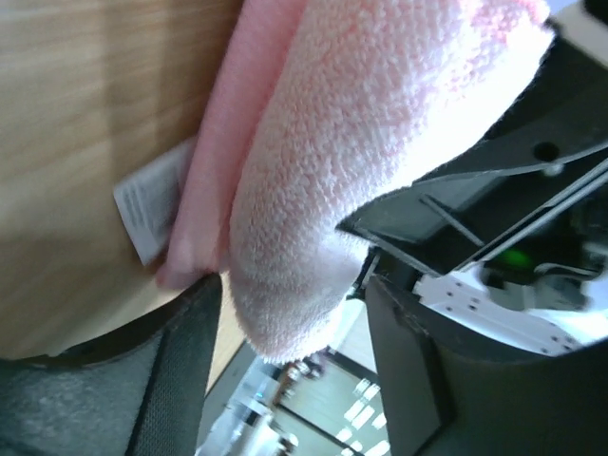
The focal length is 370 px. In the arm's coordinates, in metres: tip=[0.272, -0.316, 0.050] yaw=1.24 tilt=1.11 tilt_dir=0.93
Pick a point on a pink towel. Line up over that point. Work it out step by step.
Pink towel: pixel (389, 85)
Going straight down, the gripper lands at: (296, 275)
Offset right in the image ~ 0.040 m
Offset up in the image ~ 0.070 m
Image right, in the arm's axes = (cos(yaw), sin(yaw)) = (cos(1.24), sin(1.24)) = (0.325, 0.946)
Image up, in the arm's axes = (-sin(yaw), cos(yaw)) = (-0.946, 0.325)
Move = offset right * image right + offset up * image up = 0.040 * (0.325, 0.946) + 0.070 * (-0.946, 0.325) = (-0.053, 0.061) m
Goal = tip + move = (0.272, -0.316) + (-0.053, 0.061) = (0.219, -0.255) m
Distance to move = sqrt((-0.053)**2 + 0.061**2) = 0.081 m
Already lined up (within 0.02 m)? 0.081 >= 0.02, so no
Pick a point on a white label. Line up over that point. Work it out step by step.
White label: pixel (146, 199)
Going straight down, the gripper lands at: (296, 275)
Offset right in the image ~ -0.013 m
Offset up in the image ~ 0.050 m
Image right, in the arm's axes = (cos(yaw), sin(yaw)) = (cos(1.24), sin(1.24)) = (0.325, 0.946)
Image up, in the arm's axes = (-sin(yaw), cos(yaw)) = (-0.946, 0.325)
Move = offset right * image right + offset up * image up = -0.013 * (0.325, 0.946) + 0.050 * (-0.946, 0.325) = (-0.052, 0.004) m
Goal = tip + move = (0.272, -0.316) + (-0.052, 0.004) = (0.220, -0.312) m
Distance to move = sqrt((-0.052)**2 + 0.004**2) = 0.052 m
Already lined up (within 0.02 m)? 0.052 >= 0.02, so no
